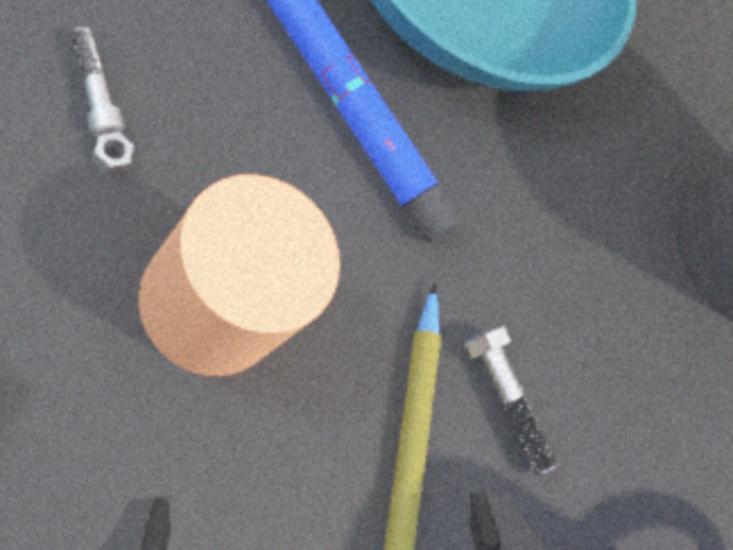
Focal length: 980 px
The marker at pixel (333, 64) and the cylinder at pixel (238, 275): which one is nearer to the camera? cylinder
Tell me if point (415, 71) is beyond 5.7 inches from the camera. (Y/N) Y
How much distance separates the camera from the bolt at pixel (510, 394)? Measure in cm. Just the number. 29.4
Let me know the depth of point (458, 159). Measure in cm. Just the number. 32.8
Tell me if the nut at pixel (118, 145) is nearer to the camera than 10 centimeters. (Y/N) N
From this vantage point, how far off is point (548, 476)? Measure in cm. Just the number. 30.1
